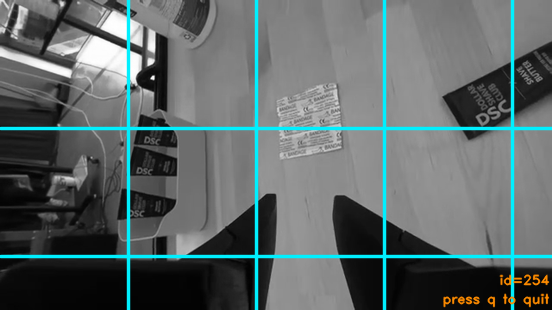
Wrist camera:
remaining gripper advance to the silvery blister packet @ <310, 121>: 24.4 cm.
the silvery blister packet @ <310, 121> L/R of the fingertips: Right.
